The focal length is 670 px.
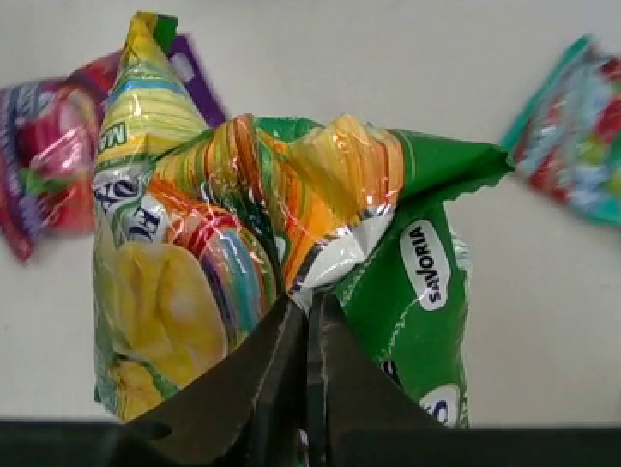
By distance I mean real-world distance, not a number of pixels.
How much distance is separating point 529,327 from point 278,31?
0.288 m

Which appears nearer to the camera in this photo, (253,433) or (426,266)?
(253,433)

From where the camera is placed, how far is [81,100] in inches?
17.98

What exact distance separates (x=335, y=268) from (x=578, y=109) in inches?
16.09

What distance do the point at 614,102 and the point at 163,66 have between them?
40.7cm

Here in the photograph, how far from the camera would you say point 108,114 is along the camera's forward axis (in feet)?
0.548

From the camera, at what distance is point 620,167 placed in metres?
0.469

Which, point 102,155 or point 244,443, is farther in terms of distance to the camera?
point 102,155

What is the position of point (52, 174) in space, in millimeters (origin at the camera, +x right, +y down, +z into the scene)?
(-169, -39, 446)

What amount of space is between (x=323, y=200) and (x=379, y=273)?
2.3 centimetres

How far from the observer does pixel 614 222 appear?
45.8 centimetres

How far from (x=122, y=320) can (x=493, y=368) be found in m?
0.333

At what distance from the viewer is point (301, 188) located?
0.453 ft

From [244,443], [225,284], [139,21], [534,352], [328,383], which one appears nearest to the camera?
[244,443]

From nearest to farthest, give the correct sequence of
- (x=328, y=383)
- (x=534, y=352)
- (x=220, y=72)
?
(x=328, y=383), (x=534, y=352), (x=220, y=72)

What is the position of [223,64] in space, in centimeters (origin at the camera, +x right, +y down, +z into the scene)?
(-6.5, -12.8, 51.0)

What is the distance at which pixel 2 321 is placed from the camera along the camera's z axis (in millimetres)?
441

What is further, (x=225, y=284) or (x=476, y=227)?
(x=476, y=227)

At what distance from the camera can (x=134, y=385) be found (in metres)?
0.168

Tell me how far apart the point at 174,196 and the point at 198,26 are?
403 millimetres

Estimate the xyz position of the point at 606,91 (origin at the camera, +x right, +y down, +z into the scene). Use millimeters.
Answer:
(218, -104, 485)

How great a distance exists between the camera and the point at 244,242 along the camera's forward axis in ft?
0.477

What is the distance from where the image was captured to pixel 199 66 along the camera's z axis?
1.667 ft
